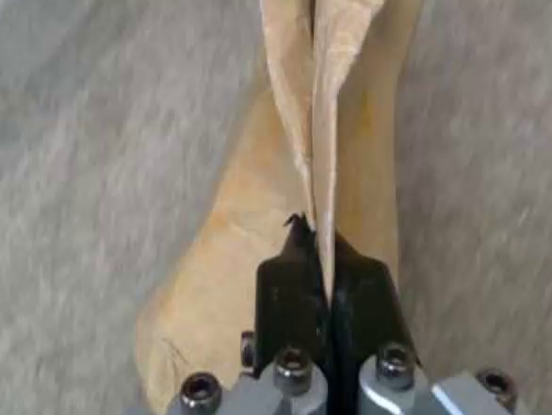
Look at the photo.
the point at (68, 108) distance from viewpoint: 0.265 m
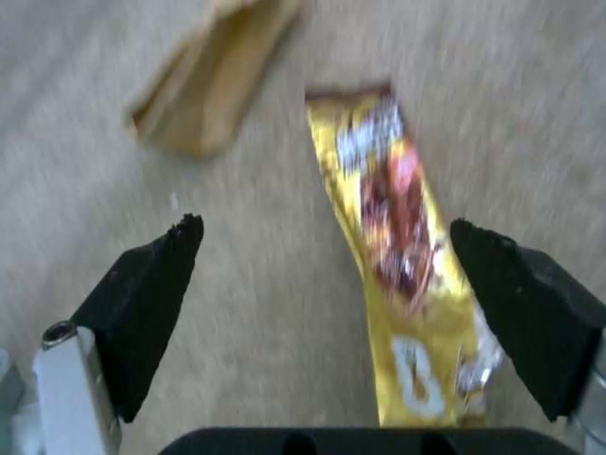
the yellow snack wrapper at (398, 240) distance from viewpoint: 0.193 m
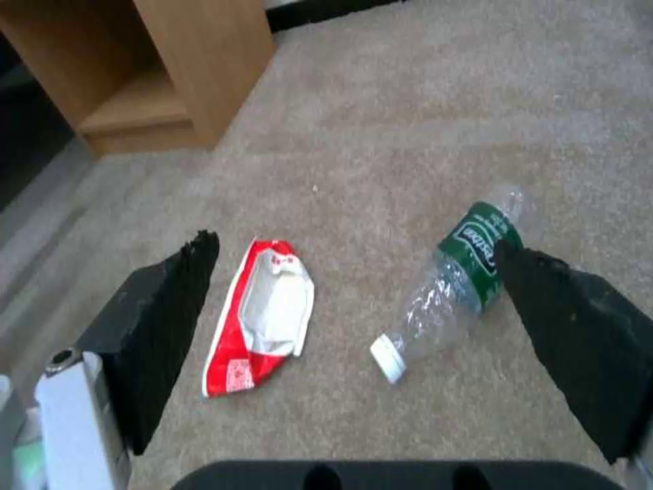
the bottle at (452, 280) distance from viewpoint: 0.286 m
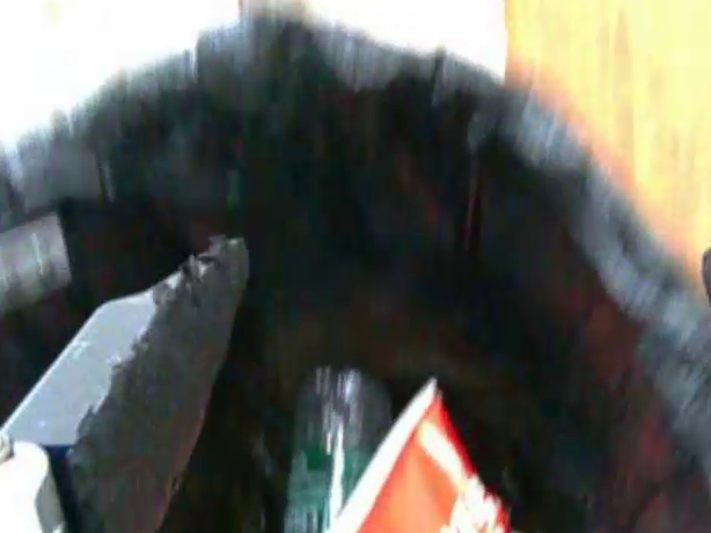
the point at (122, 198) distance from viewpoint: 0.232 m
